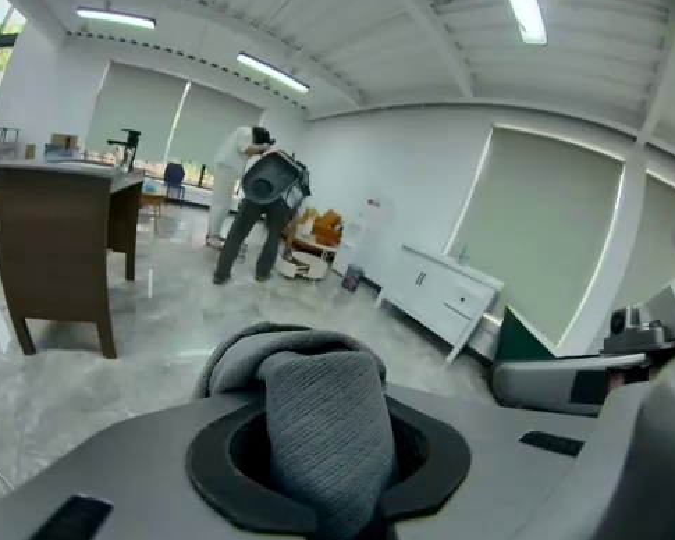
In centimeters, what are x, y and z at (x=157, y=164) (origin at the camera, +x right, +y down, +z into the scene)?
(-354.2, -214.9, 314.8)

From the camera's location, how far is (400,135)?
9.211 feet

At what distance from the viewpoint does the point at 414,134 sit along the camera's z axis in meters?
2.66

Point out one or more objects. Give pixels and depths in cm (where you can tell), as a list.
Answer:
- white cabinet (440,298): 184.1 cm
- person (253,220)
- brown desk (57,247)

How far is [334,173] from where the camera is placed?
3702mm

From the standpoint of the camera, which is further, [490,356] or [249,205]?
[490,356]

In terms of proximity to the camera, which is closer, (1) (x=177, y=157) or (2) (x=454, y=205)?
(2) (x=454, y=205)

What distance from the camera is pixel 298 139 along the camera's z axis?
4.43 meters

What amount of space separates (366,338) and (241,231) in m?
1.29

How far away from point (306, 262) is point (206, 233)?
155.0 cm

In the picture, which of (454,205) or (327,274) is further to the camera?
(327,274)

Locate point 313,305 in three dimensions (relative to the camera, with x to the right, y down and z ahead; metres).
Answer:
(-0.205, 0.312, 1.825)

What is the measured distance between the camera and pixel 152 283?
1.16 metres

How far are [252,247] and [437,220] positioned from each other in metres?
2.41

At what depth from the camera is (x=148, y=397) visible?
54.8 cm

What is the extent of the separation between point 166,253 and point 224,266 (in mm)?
717

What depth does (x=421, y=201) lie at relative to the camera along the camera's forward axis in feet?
8.51

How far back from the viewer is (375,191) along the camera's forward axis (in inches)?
111.05
